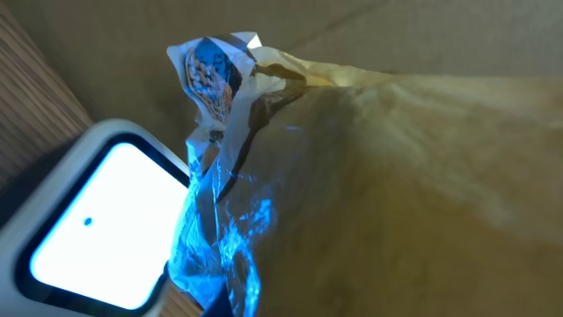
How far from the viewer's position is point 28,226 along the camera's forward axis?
0.372 feet

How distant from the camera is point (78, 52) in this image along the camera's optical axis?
225 millimetres

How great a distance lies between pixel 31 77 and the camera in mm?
204

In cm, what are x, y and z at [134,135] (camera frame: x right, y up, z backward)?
(-7.8, 1.2, -15.2)

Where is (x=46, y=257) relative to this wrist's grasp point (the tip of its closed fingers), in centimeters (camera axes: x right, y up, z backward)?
(-9.5, -0.6, -2.1)

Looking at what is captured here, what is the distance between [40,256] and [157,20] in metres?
0.167

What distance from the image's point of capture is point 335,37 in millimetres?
191

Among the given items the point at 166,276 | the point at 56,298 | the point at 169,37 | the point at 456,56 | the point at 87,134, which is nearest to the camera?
the point at 56,298

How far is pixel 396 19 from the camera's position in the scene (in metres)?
0.180

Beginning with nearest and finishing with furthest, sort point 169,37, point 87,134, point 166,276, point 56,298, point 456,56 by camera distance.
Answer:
point 56,298
point 87,134
point 166,276
point 456,56
point 169,37

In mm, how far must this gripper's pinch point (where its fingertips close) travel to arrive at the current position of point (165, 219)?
94

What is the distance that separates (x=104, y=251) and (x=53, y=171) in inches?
1.70

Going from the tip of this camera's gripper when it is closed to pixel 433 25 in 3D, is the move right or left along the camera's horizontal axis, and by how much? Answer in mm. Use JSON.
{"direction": "right", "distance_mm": 97}

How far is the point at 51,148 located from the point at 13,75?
0.055 meters

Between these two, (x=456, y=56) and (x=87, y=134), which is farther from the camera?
(x=456, y=56)

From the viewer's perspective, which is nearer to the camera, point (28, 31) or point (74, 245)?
point (74, 245)

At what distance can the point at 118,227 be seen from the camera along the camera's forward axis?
0.462 ft

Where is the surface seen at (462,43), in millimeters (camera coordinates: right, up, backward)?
(116, 72, -179)

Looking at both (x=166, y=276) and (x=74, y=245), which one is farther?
(x=166, y=276)

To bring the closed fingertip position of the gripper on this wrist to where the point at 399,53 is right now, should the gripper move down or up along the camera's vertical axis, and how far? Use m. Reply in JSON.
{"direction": "up", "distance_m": 0.104}

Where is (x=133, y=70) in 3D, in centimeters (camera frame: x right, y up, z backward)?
(-11.5, 6.9, -22.4)

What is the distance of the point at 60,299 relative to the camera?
118 mm

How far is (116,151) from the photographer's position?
0.473 ft

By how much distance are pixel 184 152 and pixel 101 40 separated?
0.106 metres

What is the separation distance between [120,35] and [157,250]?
16.3 cm

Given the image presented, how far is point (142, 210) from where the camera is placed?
152 mm

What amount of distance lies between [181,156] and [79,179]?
0.382ft
